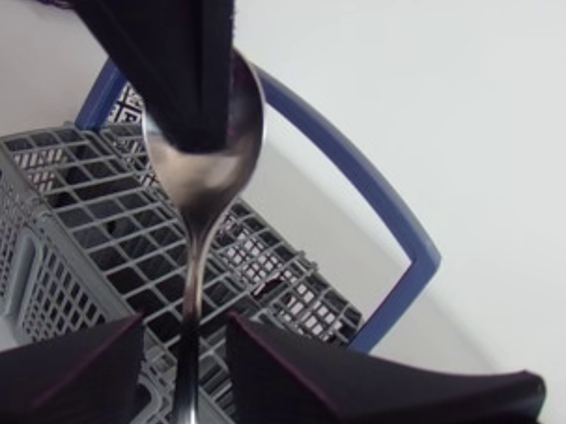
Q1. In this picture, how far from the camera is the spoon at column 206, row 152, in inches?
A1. Roughly 4.1 in from the viewpoint.

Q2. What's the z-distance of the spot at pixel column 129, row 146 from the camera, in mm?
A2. About 271 mm.

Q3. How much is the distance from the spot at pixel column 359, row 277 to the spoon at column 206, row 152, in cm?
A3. Just about 52.7 cm.

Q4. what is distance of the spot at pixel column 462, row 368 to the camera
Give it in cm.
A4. Its depth is about 59.3 cm.

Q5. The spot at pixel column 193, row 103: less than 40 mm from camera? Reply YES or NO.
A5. NO

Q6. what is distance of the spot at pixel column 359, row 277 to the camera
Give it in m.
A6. Close to 0.604 m.

